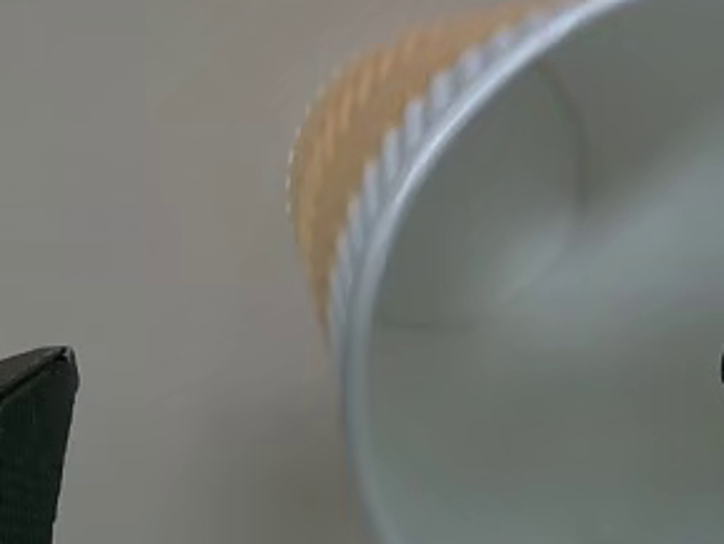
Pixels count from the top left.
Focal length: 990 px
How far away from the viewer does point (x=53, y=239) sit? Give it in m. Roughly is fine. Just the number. 0.18
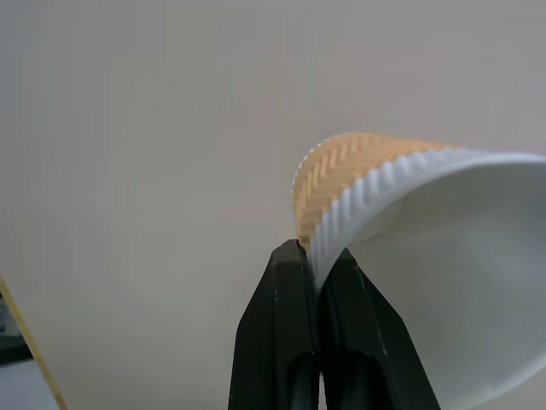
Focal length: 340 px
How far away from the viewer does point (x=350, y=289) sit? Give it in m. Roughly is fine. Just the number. 0.07
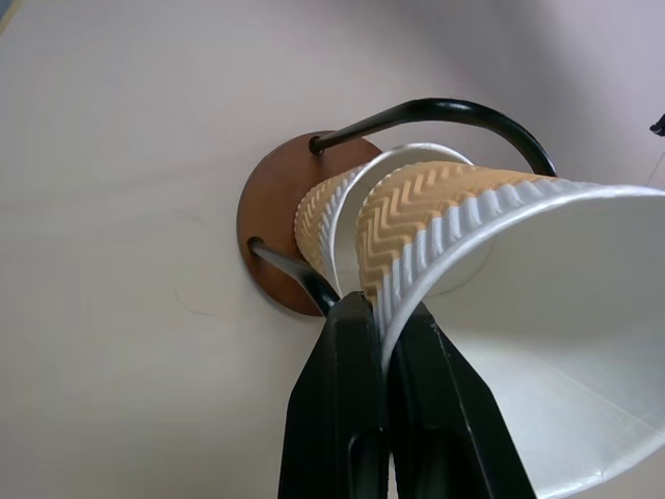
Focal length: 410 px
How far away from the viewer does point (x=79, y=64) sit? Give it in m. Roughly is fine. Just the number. 0.19
